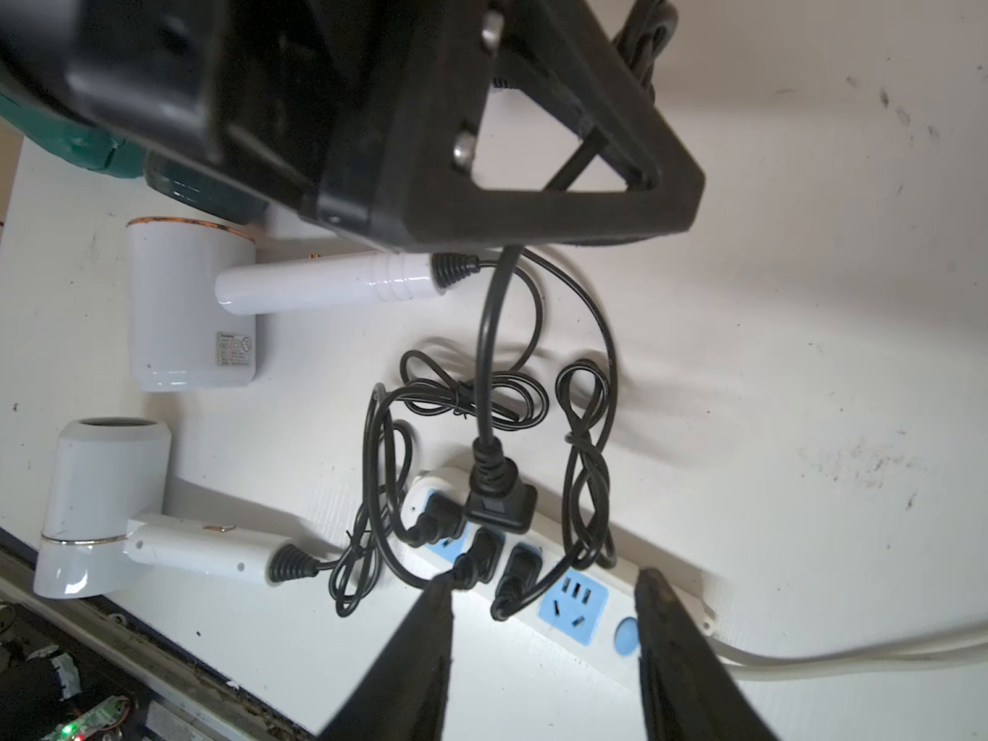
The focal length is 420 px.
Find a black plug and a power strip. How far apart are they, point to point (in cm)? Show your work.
Black plug: at (522, 572), depth ≈ 23.5 cm
Power strip: at (583, 613), depth ≈ 23.7 cm
Difference in the image plane ≈ 4.2 cm
Depth difference = 23.7 - 23.5 = 0.2 cm
Straight-line distance = √(difference in the image plane² + depth difference²) = √(4.2² + 0.2²) = 4.2 cm
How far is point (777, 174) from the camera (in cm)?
24.5
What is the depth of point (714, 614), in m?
0.245
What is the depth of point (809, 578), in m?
0.232
